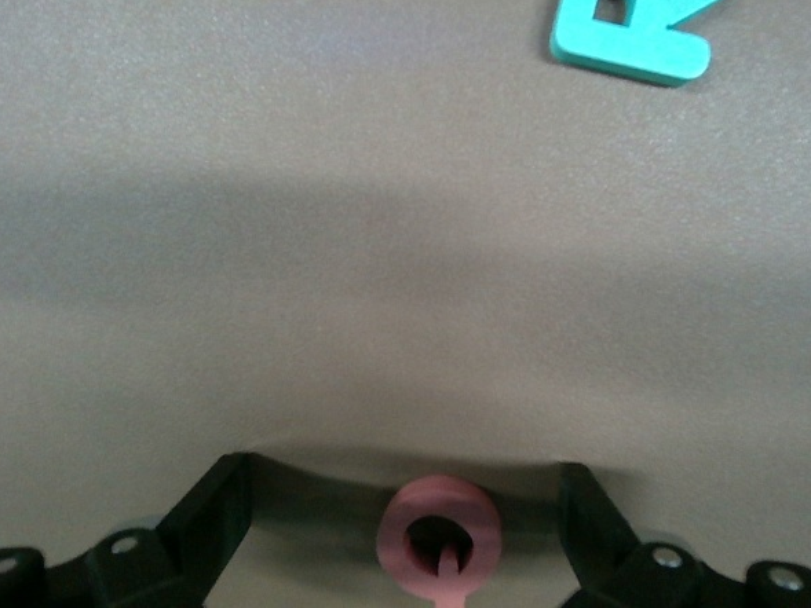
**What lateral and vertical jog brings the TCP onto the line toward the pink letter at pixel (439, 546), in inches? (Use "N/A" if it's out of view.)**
0.4 right; 0.3 down

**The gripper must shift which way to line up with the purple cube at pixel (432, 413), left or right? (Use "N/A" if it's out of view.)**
N/A

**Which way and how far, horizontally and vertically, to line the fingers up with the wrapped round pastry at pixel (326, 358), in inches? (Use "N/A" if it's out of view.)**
N/A

